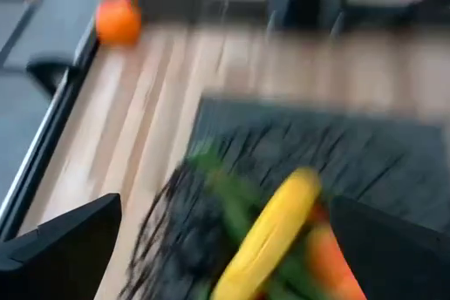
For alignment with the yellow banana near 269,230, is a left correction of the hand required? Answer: No
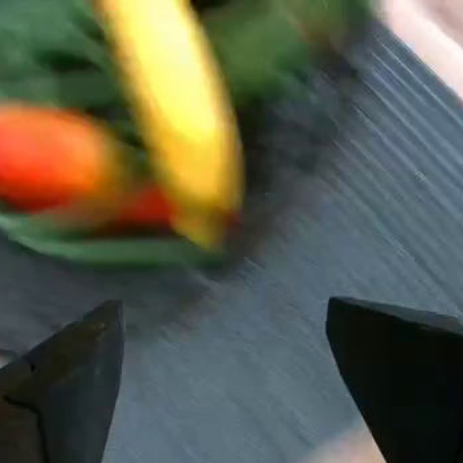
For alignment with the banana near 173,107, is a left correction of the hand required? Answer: Yes
